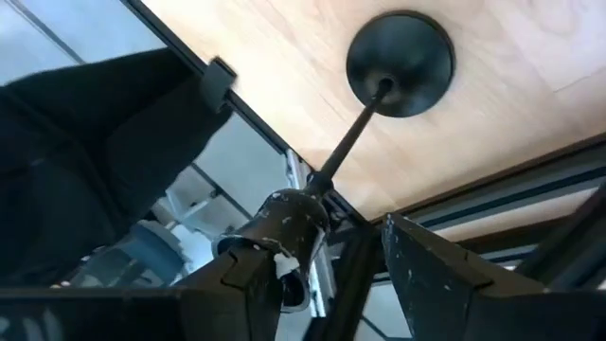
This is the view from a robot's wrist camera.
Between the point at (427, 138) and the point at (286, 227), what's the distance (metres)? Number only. 0.166
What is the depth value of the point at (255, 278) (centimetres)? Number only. 6.5
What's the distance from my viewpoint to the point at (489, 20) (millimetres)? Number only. 159
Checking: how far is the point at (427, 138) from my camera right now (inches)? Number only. 8.6
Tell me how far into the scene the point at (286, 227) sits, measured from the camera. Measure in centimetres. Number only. 8.6
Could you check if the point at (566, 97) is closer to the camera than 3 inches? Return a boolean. False
